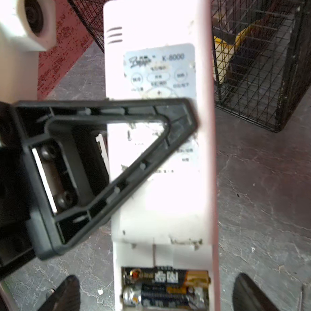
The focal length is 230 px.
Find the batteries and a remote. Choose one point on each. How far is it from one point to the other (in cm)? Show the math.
Batteries: pixel (165, 288), depth: about 11.5 cm
Remote: pixel (162, 215), depth: about 11.1 cm
Difference across the image: about 3.5 cm
Depth difference = 11.5 - 11.1 = 0.4 cm
Total distance = sqrt(difference across the image^2 + depth difference^2) = sqrt(3.5^2 + 0.4^2) = 3.5 cm
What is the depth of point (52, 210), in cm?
9.7
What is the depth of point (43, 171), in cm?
9.7
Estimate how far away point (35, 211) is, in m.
0.098
